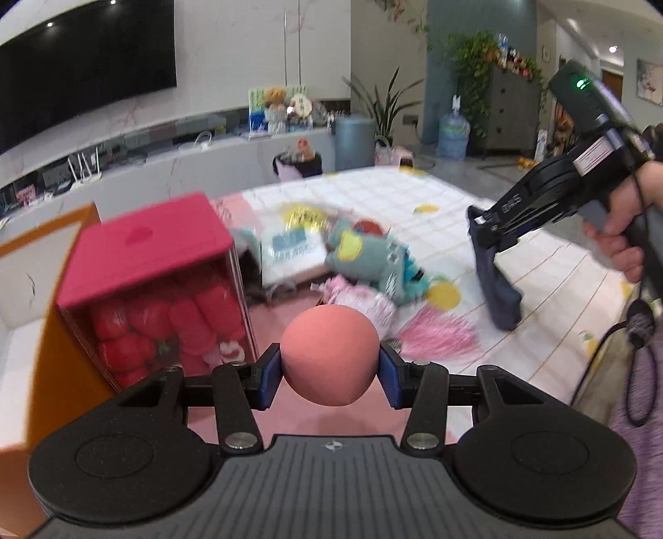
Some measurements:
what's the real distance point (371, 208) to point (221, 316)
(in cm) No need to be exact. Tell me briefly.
Measured point to point, point (371, 208) and point (221, 316) are 35 cm apart.
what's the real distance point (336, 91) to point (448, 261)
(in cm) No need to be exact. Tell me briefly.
Measured point to point, point (336, 91) and point (448, 261) are 194 cm apart.
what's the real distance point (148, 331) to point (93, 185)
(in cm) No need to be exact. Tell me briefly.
Measured point to point, point (148, 331) and point (93, 185) are 157 cm apart.
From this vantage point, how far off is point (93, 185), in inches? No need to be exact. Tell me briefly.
The depth of point (93, 185) is 46 in.
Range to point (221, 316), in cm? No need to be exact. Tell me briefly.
Along the camera's viewing axis, point (221, 316) is 20 cm out.
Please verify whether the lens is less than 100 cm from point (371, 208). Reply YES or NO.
YES
